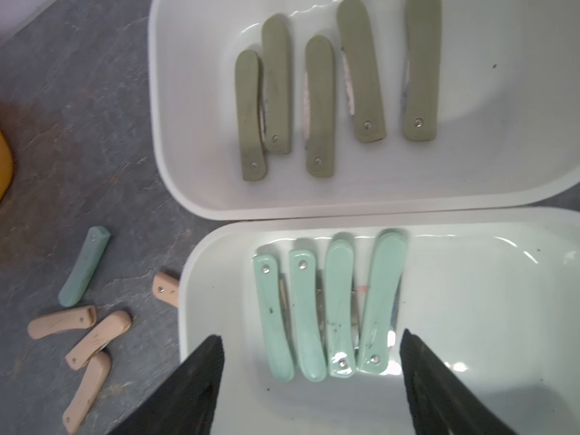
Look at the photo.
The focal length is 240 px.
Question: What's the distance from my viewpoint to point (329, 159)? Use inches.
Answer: About 7.4in

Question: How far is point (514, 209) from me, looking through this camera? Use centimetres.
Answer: About 10.4cm

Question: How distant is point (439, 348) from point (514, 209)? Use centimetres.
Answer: About 11.3cm

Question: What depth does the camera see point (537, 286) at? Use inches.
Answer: About 5.9in

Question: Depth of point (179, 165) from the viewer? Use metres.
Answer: About 0.176m

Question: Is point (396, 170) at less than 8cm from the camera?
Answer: No

